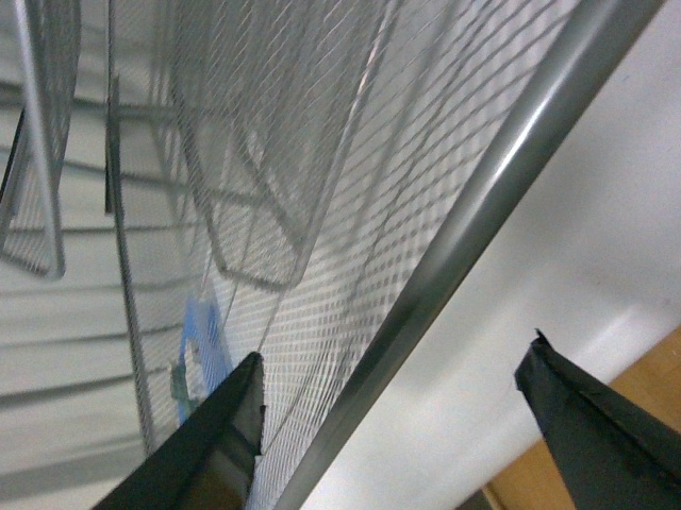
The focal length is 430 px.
Prompt: So how far away from us is pixel (554, 425) in this picture?
Response: 0.088 m

Prompt: So how far away from us is pixel (558, 180) in this picture?
Response: 0.142 m

Prompt: So how far away from us is pixel (575, 330) in this picture?
Response: 0.139 m

Prompt: So how far away from us is pixel (551, 269) in this picture?
Response: 0.145 m

Prompt: So how far away from us is pixel (341, 442) in this picture?
Response: 0.101 m

Prompt: So how far away from us is pixel (610, 58) in this picture?
Response: 0.066 m

Prompt: Range to pixel (634, 435)?
Response: 0.069 m

